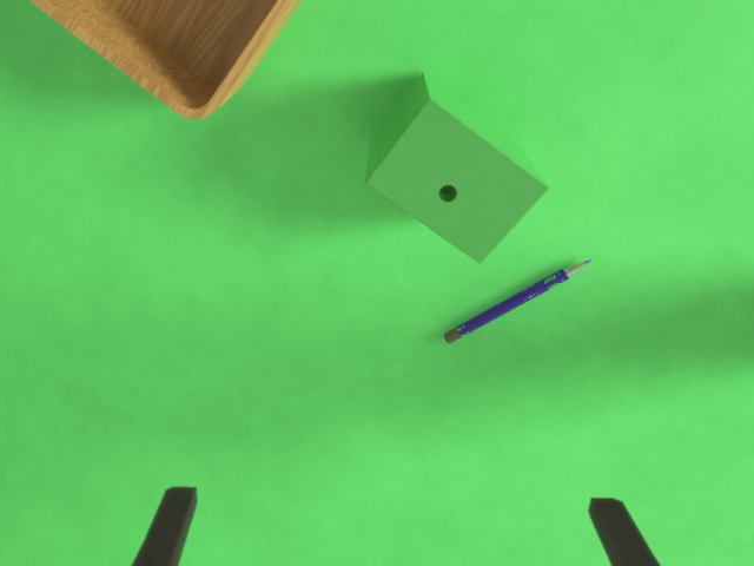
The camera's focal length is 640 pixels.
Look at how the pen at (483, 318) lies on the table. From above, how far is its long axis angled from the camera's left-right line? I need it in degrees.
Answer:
35 deg
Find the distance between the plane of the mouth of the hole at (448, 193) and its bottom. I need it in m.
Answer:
0.010 m
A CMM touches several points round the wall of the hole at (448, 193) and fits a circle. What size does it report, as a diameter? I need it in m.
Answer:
0.008 m
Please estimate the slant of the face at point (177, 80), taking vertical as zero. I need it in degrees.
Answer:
0 deg
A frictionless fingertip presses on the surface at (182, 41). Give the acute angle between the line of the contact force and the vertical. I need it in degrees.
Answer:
0 deg
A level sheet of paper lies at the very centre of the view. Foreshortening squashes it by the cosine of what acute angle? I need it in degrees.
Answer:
27 deg
